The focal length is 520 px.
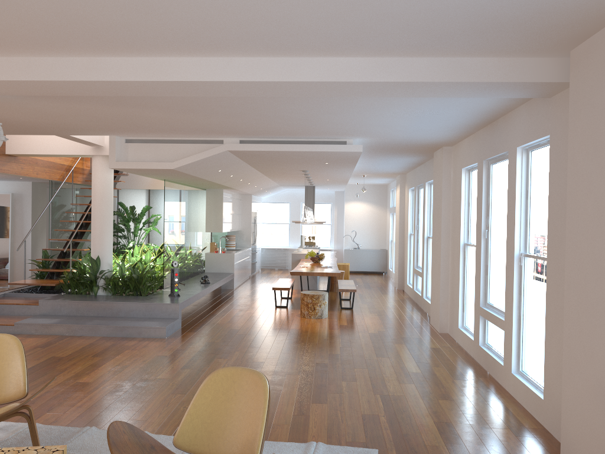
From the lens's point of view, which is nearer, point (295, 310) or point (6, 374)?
point (6, 374)

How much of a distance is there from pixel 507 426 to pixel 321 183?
9.50 metres

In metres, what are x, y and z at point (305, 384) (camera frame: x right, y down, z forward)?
(0.03, 1.55, 5.15)

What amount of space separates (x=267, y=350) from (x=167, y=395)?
1882 millimetres

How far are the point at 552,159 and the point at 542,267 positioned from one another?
95 centimetres

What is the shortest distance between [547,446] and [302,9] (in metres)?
3.46

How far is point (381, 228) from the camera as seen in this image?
16.2 m

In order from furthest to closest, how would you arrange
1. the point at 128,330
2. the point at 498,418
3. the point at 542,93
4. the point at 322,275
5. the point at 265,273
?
the point at 265,273 → the point at 322,275 → the point at 128,330 → the point at 498,418 → the point at 542,93

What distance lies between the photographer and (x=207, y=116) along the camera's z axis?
5.63 meters

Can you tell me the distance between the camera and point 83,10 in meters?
3.00

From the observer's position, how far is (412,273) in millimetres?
11542

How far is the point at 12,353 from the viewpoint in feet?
12.6

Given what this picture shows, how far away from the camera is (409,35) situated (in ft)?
10.8

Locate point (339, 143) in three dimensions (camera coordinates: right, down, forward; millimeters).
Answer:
(500, -1124, 7093)

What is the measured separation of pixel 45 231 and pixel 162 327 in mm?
6782

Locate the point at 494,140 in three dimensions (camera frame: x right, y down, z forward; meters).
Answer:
(2.05, -0.92, 5.59)

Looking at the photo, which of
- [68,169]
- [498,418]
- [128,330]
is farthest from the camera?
[68,169]

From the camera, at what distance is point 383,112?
17.2 feet

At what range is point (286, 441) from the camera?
3832mm

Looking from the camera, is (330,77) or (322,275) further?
(322,275)

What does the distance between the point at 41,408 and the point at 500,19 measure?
4516 millimetres

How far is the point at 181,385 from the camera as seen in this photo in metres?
5.07

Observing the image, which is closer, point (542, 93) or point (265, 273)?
point (542, 93)
